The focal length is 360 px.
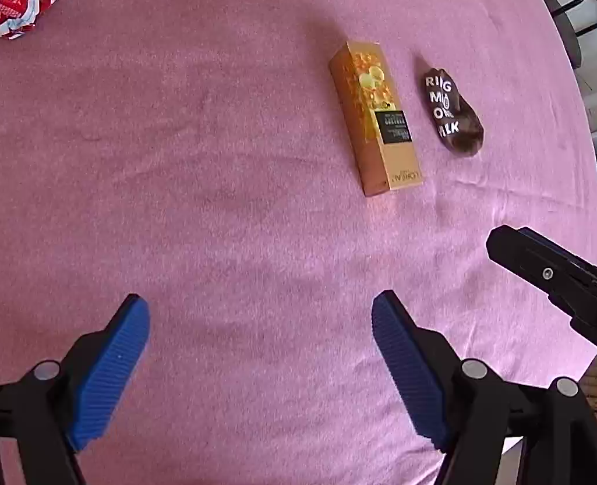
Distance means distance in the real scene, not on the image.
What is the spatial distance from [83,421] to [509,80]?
0.57 meters

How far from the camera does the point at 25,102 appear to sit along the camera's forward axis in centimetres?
18.5

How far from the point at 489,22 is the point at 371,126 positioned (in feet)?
1.24

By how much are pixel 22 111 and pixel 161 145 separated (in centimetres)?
11.1

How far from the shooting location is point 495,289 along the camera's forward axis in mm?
359

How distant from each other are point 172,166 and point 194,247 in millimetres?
58

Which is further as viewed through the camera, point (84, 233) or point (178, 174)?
point (178, 174)

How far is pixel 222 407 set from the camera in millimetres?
232

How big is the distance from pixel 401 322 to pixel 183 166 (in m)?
0.19

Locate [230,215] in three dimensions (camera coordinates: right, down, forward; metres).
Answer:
(-0.047, -0.019, 0.244)

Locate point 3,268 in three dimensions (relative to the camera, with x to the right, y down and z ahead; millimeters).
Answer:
(-194, 24, 179)

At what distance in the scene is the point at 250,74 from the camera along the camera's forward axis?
255mm

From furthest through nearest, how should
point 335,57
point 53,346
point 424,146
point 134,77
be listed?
1. point 424,146
2. point 335,57
3. point 134,77
4. point 53,346

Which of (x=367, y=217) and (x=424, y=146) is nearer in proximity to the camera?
(x=367, y=217)

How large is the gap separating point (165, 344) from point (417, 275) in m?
0.22

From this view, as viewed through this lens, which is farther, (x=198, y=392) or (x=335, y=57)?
(x=335, y=57)

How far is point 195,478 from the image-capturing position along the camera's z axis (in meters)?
0.22

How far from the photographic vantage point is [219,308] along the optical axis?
0.24m

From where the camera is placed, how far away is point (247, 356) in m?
0.24

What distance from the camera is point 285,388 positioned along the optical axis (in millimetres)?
252

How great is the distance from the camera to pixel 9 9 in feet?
0.48

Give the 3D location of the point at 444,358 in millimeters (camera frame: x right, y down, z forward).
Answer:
(39, 31, 86)

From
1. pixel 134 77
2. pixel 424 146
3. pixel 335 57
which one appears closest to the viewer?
pixel 134 77
